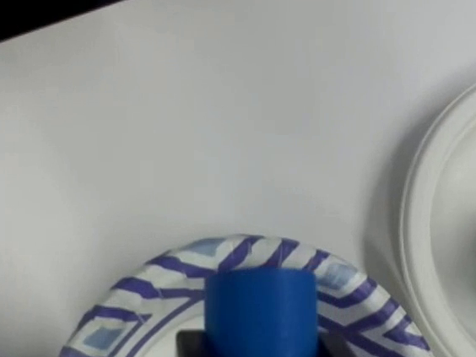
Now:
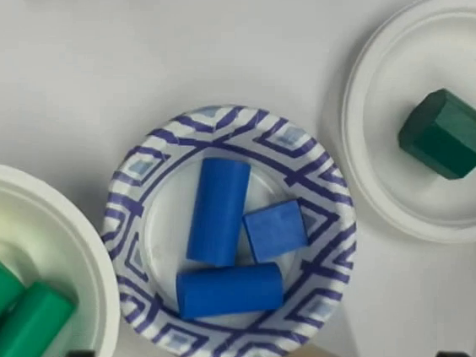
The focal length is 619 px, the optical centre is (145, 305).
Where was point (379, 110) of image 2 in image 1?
[450, 227]
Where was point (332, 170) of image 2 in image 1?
[406, 326]
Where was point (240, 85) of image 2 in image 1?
[248, 205]
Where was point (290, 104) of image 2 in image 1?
[324, 227]
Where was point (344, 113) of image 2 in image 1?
[405, 236]
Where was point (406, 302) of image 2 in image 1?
out of view
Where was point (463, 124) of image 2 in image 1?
out of view
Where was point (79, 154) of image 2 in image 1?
[15, 316]
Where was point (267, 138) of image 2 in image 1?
hidden
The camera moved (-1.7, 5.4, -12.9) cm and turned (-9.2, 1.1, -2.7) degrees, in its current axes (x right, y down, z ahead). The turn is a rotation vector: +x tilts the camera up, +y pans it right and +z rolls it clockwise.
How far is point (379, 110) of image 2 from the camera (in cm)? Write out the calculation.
Same point in image 1: (450, 227)
Lens distortion: small
Corrected for the turn = (450, 227) rotated by (9.2, -1.1, 2.7) degrees = (451, 139)
Disparity in x = 451 − 379 = 72 px
Pixels from centre = 451 − 145 = 306 px
Depth = (focal length × move right − pixels from centre × move ahead) ÷ disparity = (619 × (-1.7) − 306 × (-12.9)) ÷ 72 = (-1052.3 − (-3947.4)) ÷ 72 = 2895.1 ÷ 72 = 40.2 cm
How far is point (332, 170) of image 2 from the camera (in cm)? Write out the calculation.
Same point in image 1: (406, 326)
Lens distortion: small
Corrected for the turn = (406, 326) rotated by (9.2, -1.1, 2.7) degrees = (395, 238)
Disparity in y = 238 − 170 = 68 px
Pixels from centre = 238 − 305 = -67 px
Depth = (focal length × move down − pixels from centre × move ahead) ÷ disparity = (619 × 5.4 − (-67) × (-12.9)) ÷ 68 = (3342.6 − 864.3) ÷ 68 = 2478.3 ÷ 68 = 36.4 cm
